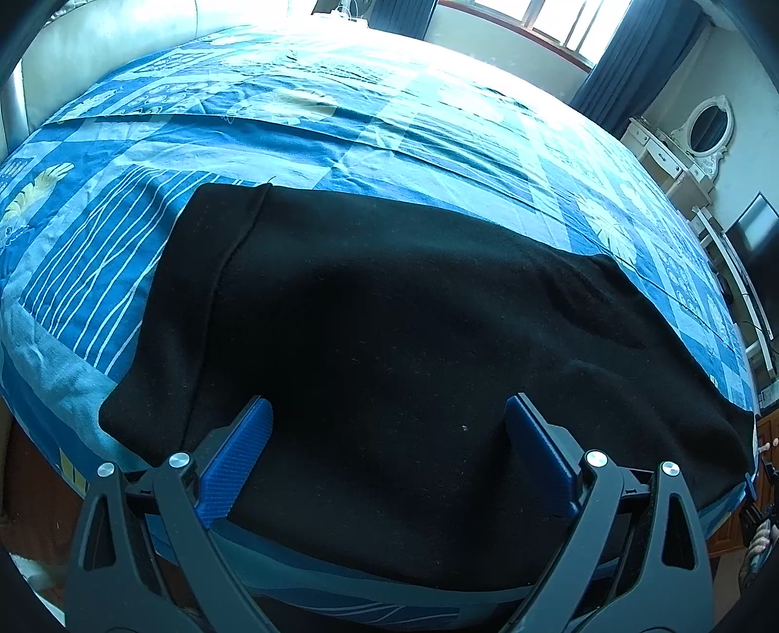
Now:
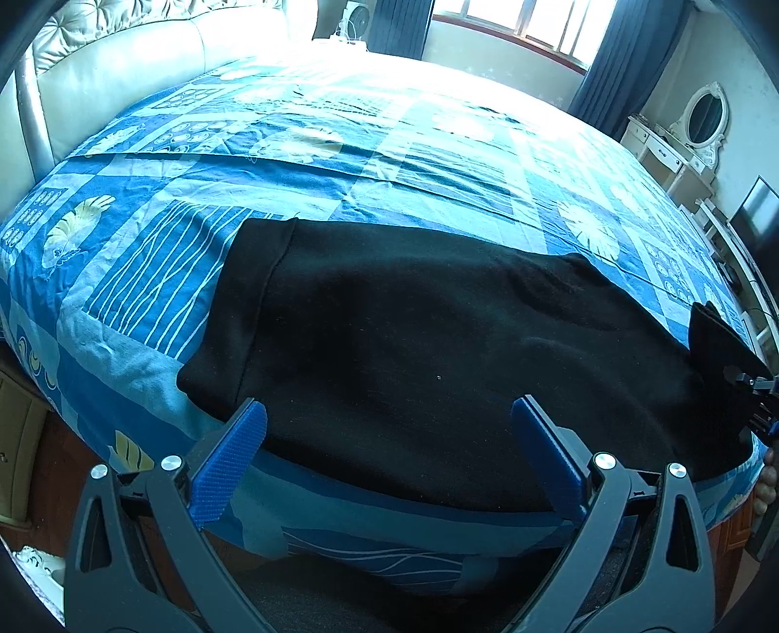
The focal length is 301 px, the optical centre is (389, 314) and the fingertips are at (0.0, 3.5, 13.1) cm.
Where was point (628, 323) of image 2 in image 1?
[655, 339]
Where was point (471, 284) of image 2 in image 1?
[497, 286]
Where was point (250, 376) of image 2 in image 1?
[198, 422]
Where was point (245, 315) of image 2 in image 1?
[189, 326]
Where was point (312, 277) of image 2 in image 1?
[286, 265]
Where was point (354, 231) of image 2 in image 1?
[344, 204]
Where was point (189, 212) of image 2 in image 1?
[145, 178]
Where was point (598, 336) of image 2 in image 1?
[631, 356]
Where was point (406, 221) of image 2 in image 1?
[411, 198]
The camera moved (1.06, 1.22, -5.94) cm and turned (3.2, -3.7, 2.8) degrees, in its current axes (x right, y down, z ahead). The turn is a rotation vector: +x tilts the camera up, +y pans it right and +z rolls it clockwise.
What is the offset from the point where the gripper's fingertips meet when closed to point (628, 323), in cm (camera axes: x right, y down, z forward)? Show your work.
Match in image 1: (655, 339)
Lens distortion: too large to triangulate
Depth by eye ~ 23.3 cm
Right of the camera ~ 24.4 cm
Down from the camera ~ 0.9 cm
From the fingertips = (right, down, depth) - fingertips = (24.4, 0.9, 23.3) - (0.0, 3.5, 13.1) = (24.4, -2.6, 10.2) cm
Between the fingers? no
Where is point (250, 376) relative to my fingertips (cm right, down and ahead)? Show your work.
Match in image 1: (198, 422)
Lens distortion: too large to triangulate
Depth by eye ~ 14.7 cm
Right of the camera ~ -7.5 cm
Down from the camera ~ 3.3 cm
From the fingertips = (right, down, depth) - fingertips = (-7.5, 3.3, 14.7) - (0.0, 3.5, 13.1) = (-7.5, -0.2, 1.6) cm
Between the fingers? no
